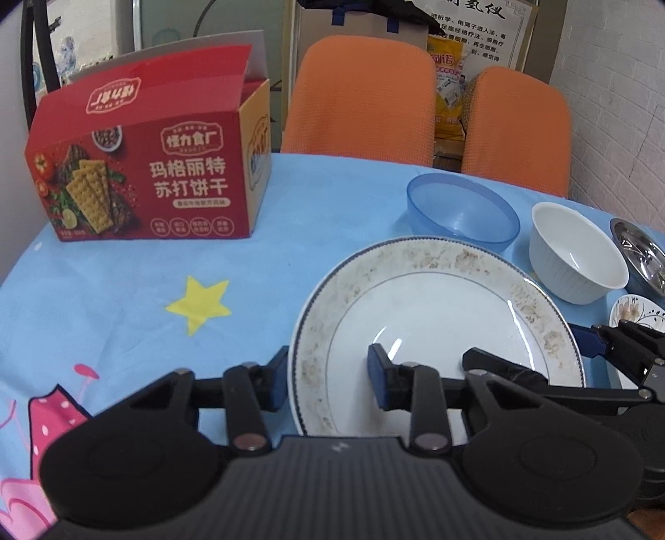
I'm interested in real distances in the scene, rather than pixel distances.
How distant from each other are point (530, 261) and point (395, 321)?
173mm

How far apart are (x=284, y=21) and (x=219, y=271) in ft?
3.717

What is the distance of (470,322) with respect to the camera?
7.01 inches

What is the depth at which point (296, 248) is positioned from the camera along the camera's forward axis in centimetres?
24.0

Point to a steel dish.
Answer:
(640, 249)

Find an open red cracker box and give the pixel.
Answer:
[150, 166]

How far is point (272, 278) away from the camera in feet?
0.708

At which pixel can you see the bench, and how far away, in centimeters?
(125, 291), 19.2 centimeters

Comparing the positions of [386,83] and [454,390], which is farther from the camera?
[386,83]

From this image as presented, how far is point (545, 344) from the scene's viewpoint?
0.159 meters

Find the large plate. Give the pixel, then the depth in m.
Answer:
(437, 324), 0.177 m

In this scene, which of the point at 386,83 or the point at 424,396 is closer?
the point at 424,396

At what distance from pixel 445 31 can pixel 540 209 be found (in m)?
1.057

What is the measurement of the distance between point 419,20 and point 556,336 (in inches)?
39.86

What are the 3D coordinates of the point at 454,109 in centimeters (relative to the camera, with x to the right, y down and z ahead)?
(40.1, -60.8, 95.7)

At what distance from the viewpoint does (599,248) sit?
230mm

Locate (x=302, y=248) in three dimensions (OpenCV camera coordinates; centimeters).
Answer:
(-3.2, -2.2, 24.0)

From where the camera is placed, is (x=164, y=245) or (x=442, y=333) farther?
(x=164, y=245)

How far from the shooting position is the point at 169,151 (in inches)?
7.08

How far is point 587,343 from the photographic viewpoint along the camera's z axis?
0.147 meters

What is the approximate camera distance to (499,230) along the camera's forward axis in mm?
242
